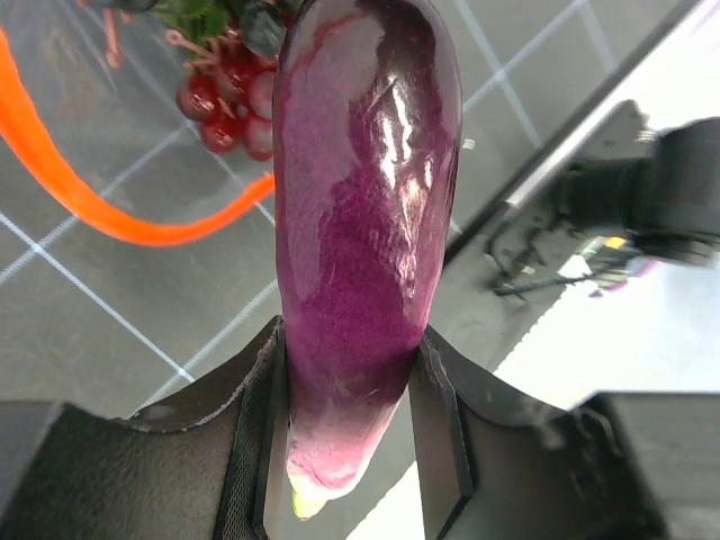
Question: what is distance of point (500, 72) to the camera
Answer in centimeters. Roughly is fine.
Answer: The depth is 34 cm.

Question: distance the glossy purple eggplant at (360, 213) and the curving red-orange zipper at (114, 213)
Answer in centimeters. Roughly is fine.
Answer: Approximately 22 cm.

Question: What's the distance to the glossy purple eggplant at (360, 213) from the camera position in centimeters? Roughly is fine.
Answer: It's roughly 9 cm from the lens.

Question: Measure the straight-line distance from point (200, 318) to point (77, 339). Answer in centimeters. Roughly is fine.
Answer: 7 cm or so.

Question: From where this photo was taken, how far away is point (77, 339) in centimeters? Roughly is fine.
Answer: 25 cm.

Question: What's the camera's distance to the curving red-orange zipper at (114, 213) in centimeters? Roughly is fine.
Answer: Looks like 25 cm.

Question: Compare the depth of point (352, 327) and point (200, 318); which is closer to the camera?
Answer: That's point (352, 327).

